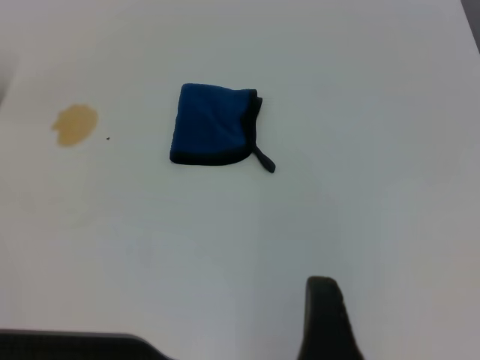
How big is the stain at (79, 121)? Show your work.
Actual span ≈ 5.7 cm
Edges: (58, 134), (96, 112)
Apparent span = sqrt((96 - 58)^2 + (134 - 112)^2) = 44 px
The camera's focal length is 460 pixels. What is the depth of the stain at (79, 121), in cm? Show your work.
Distance from the camera = focal length * actual span / apparent span = 460 * 5.7 / 44 = 59.6 cm
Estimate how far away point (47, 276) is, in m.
0.489
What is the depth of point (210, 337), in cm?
45.4
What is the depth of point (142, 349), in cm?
45.0
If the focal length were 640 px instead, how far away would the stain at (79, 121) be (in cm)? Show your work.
Distance from the camera = focal length * actual span / apparent span = 640 * 5.7 / 44 = 82.9 cm
